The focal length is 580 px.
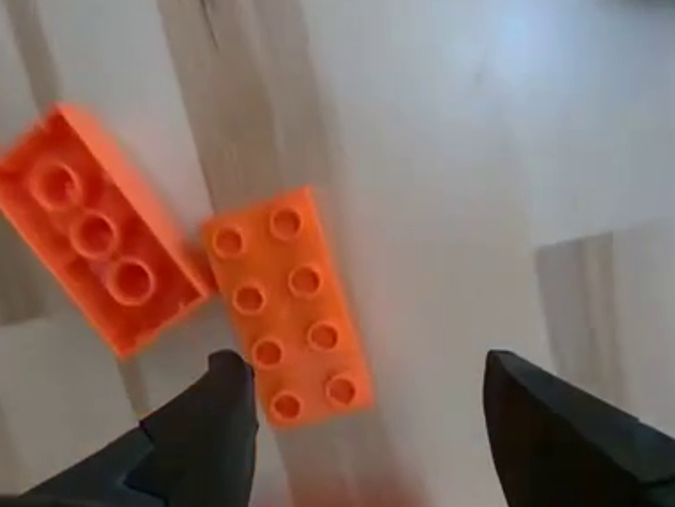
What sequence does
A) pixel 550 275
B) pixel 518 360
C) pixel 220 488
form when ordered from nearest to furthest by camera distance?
1. pixel 220 488
2. pixel 518 360
3. pixel 550 275

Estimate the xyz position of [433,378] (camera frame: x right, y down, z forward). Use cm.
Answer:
(2.9, 3.8, 17.7)

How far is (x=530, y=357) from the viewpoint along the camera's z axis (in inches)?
6.89

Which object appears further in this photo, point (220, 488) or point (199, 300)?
point (199, 300)

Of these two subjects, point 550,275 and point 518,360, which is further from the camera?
point 550,275

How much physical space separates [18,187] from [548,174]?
14.6 centimetres

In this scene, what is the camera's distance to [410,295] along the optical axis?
0.568ft

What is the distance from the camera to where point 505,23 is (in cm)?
16.2

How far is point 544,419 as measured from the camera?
0.080 meters

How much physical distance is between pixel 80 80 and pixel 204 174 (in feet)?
0.149

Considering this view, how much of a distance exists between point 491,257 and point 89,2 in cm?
13.8

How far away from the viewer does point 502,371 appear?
9.4 cm

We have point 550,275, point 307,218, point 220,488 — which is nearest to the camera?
point 220,488

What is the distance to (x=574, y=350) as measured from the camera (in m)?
0.174

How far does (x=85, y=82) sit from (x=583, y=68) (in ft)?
0.464

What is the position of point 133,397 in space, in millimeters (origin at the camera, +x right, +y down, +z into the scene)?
(-66, 47, 180)

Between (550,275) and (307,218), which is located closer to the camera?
(307,218)

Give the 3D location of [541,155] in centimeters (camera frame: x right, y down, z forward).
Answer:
(5.7, -2.8, 16.7)

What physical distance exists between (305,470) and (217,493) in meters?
0.110

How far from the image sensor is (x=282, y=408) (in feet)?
0.523

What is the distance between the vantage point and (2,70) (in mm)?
167

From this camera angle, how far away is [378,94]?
165 mm
